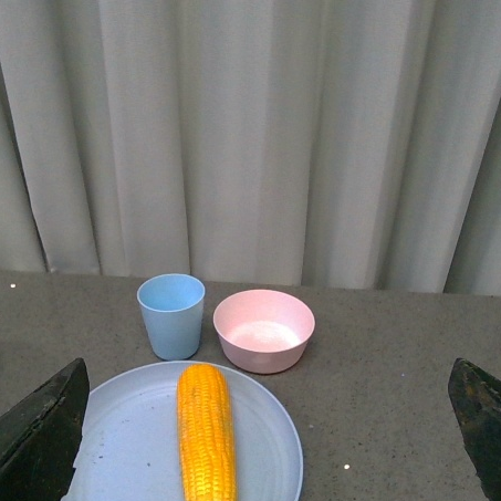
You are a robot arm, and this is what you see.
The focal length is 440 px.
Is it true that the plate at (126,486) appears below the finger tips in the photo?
Yes.
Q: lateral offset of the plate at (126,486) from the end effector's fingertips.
9 cm to the left.
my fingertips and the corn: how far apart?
29 cm.
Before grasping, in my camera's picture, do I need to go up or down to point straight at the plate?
Down.
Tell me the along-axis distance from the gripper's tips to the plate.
16 cm.
